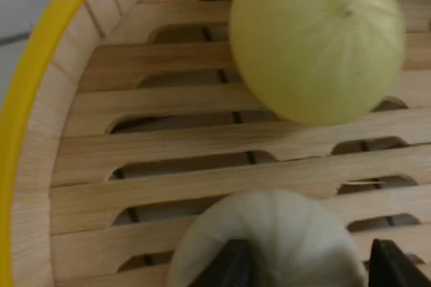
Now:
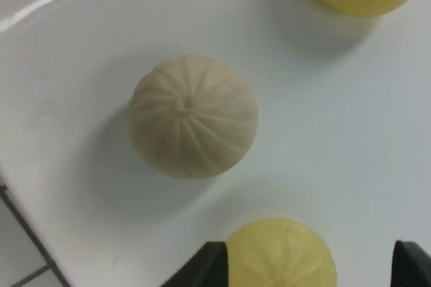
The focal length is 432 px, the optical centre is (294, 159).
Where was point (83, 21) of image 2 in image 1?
out of view
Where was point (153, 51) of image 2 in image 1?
out of view
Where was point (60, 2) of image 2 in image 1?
out of view
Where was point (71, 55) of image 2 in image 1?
out of view
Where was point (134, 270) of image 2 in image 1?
out of view
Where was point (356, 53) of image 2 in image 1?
out of view
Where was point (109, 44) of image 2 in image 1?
out of view
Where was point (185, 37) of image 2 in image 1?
out of view
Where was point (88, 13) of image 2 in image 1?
out of view
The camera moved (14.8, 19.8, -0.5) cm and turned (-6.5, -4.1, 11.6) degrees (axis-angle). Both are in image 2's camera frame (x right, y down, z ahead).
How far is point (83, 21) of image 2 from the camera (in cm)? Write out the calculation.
Match in image 1: out of view, so can't triangulate
Depth ~ 18.5 cm
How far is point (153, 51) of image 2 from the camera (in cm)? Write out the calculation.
Match in image 1: out of view, so can't triangulate
Depth ~ 19.2 cm
